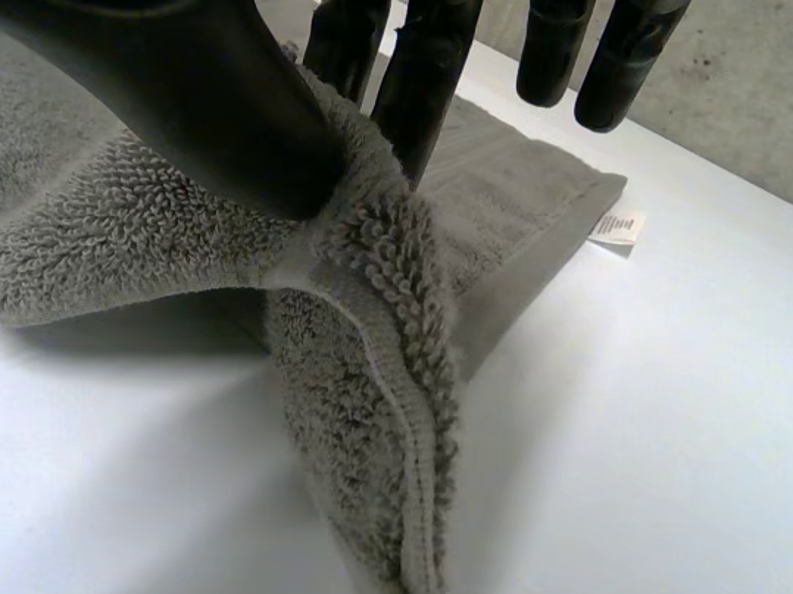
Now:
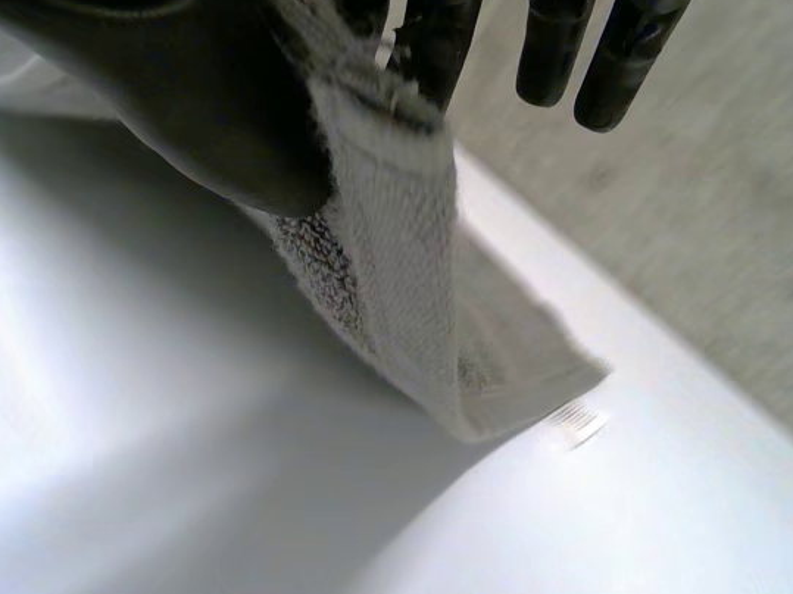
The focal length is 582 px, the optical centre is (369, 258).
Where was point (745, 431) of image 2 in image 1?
out of view
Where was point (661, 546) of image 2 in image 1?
out of view
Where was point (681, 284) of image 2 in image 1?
out of view
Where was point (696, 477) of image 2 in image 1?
out of view
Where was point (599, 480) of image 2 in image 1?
[791, 369]
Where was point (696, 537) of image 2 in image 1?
out of view
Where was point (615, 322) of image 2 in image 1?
[753, 214]
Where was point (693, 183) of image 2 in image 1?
out of view
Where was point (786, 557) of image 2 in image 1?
out of view
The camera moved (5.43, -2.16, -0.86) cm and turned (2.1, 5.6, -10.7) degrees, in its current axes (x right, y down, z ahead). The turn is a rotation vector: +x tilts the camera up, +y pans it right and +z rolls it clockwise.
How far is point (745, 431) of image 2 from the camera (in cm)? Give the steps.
Same point in image 1: out of view, so can't triangulate
Depth by eye ≈ 50.1 cm
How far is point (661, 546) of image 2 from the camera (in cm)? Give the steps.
Same point in image 1: out of view, so can't triangulate
Depth by eye ≈ 36.3 cm
